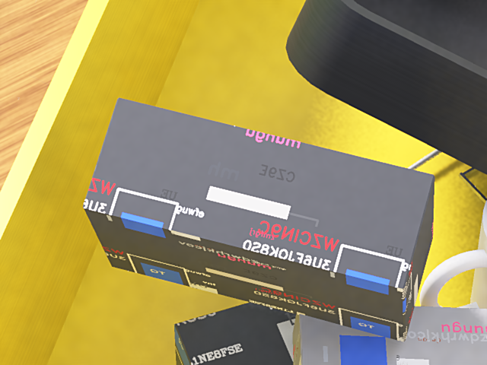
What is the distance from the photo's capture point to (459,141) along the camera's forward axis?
3.819ft

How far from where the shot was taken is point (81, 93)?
1.179m

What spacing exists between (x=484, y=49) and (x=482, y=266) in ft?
0.469

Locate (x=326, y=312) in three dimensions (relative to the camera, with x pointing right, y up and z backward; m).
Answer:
(0.044, -0.068, -1.133)

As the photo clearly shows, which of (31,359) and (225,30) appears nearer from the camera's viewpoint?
(31,359)

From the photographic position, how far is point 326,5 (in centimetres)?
115.2

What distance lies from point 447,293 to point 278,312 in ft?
0.419

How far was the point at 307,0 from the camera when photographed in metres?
1.175

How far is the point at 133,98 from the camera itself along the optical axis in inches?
51.17

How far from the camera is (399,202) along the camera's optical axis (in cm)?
106.0

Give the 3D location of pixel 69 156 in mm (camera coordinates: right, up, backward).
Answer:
(-96, 14, -1186)

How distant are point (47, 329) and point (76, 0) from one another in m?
0.282

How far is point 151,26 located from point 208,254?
0.829ft

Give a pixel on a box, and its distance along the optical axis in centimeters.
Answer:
[262,218], 106.3 centimeters

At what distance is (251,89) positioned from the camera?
1.369 meters

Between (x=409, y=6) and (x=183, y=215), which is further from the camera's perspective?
(x=409, y=6)

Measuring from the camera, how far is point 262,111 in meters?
1.358
